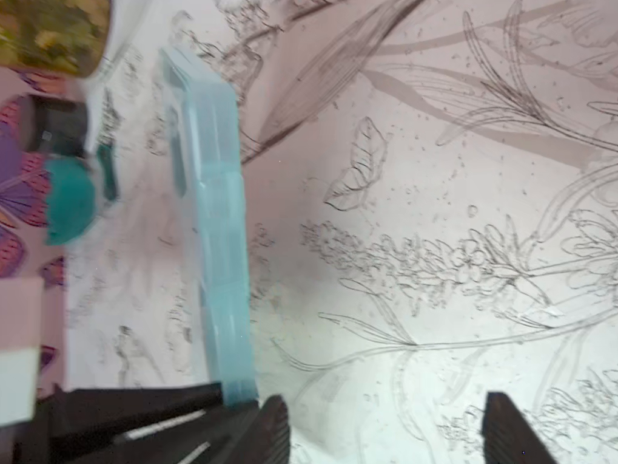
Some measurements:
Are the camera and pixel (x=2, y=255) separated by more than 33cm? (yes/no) yes
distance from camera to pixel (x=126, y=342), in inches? 21.1in.
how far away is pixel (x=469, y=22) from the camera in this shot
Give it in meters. I'd say 0.211m.
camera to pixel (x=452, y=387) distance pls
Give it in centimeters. Somewhere near 23.3cm.
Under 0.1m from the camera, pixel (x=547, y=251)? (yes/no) no
